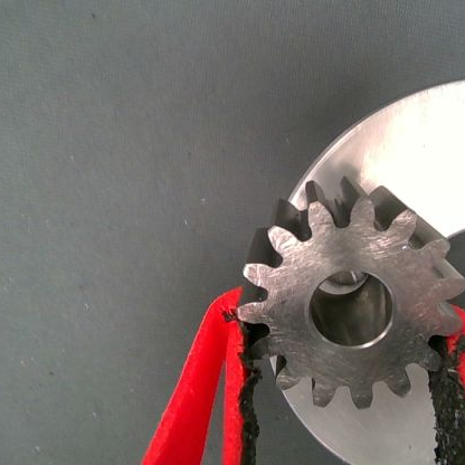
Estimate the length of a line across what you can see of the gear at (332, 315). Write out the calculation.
Actual span ≈ 4.0 cm
Opposite edges: (277, 381), (417, 215)
Span in the image = √((417 - 277)² + (381 - 215)²) = 217 px
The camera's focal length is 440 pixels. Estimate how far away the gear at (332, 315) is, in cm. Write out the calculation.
Depth = focal length · actual span / span in the image = 440 · 4.0 / 217 = 8.1 cm
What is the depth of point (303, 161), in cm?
12.8
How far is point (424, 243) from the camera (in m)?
0.076
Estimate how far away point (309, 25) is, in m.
0.121
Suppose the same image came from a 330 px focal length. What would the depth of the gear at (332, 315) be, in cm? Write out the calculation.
Depth = focal length · actual span / span in the image = 330 · 4.0 / 217 = 6.1 cm
